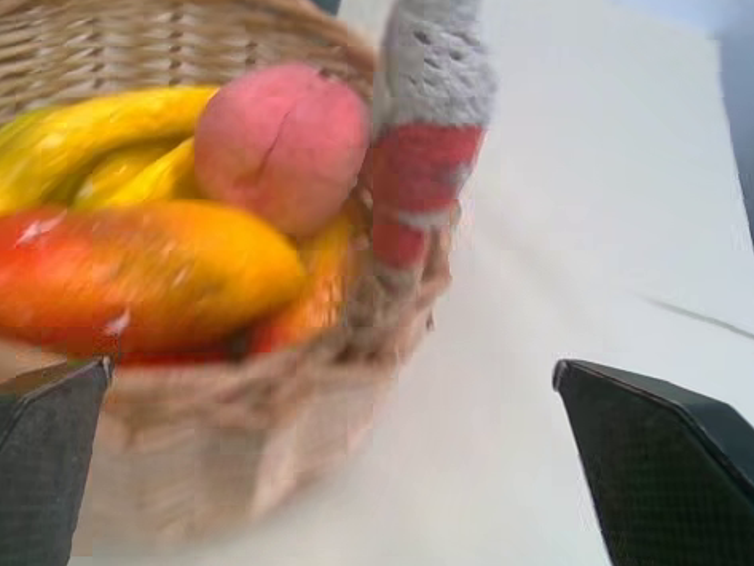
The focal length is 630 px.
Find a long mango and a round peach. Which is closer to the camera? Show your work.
Long mango: at (121, 273), depth ≈ 18.3 cm
Round peach: at (282, 141), depth ≈ 21.8 cm
Comparison: 18.3 < 21.8
Closer to the camera: long mango
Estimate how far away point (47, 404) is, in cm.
7.8
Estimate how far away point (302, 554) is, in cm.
21.9
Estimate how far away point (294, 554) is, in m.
0.22
